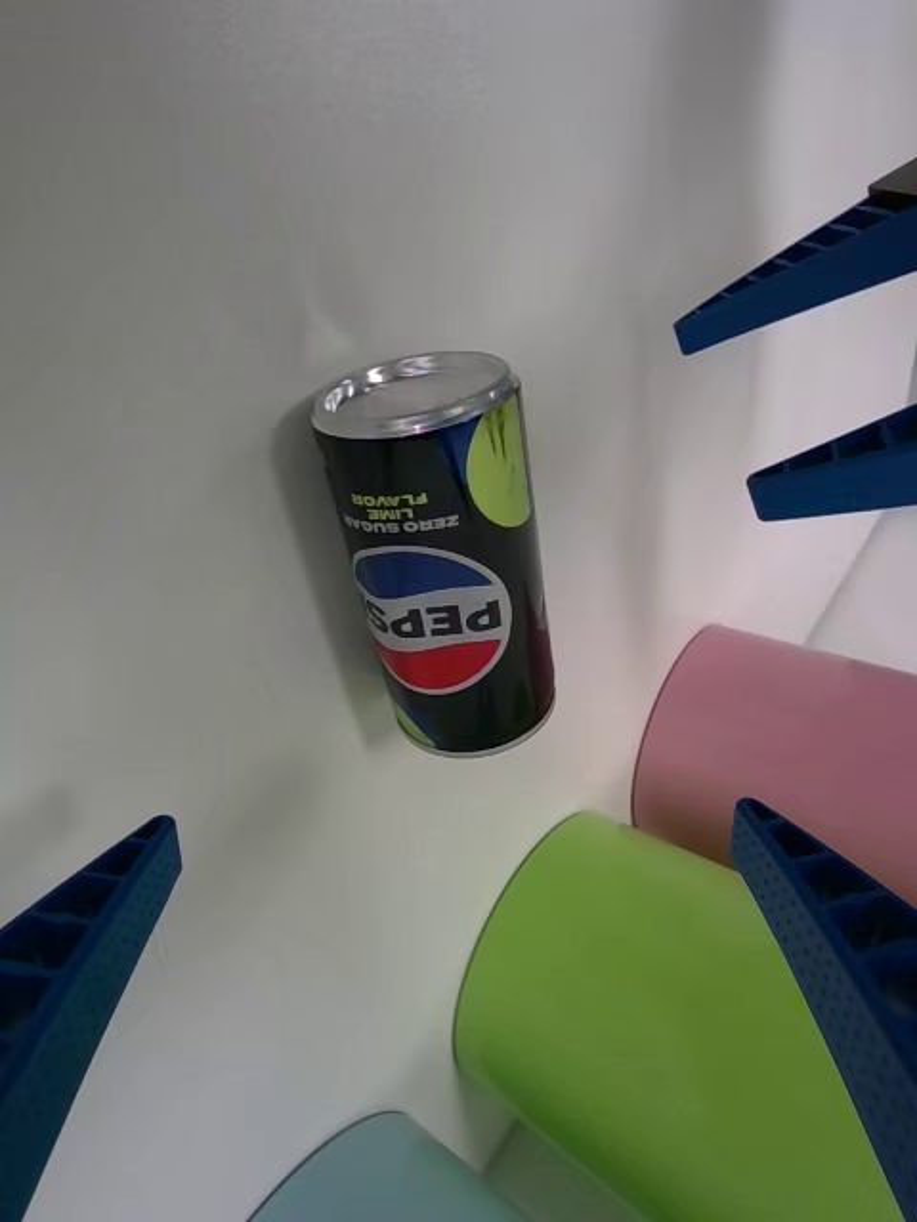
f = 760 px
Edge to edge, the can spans 4.8 centimetres.
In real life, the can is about 11.5 centimetres long.
